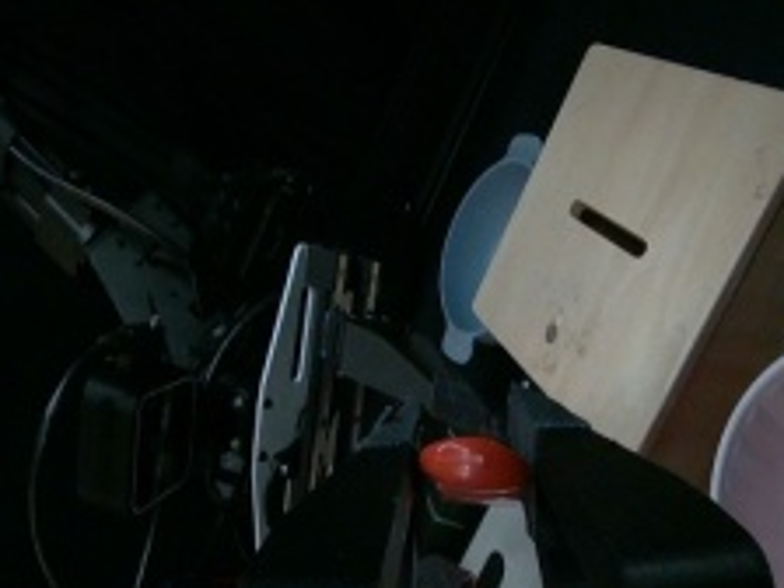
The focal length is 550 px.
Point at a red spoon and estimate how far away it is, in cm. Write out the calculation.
Location: (474, 470)
Opposite edges: (421, 469), (526, 469)
Apparent size = 526 − 421 = 105 px
Actual size ≈ 2.1 cm
Depth = focal length × actual size / apparent size = 550 × 2.1 / 105 = 11.0 cm
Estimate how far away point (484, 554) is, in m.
0.465
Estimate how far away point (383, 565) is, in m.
0.079
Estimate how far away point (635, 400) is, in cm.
28.0
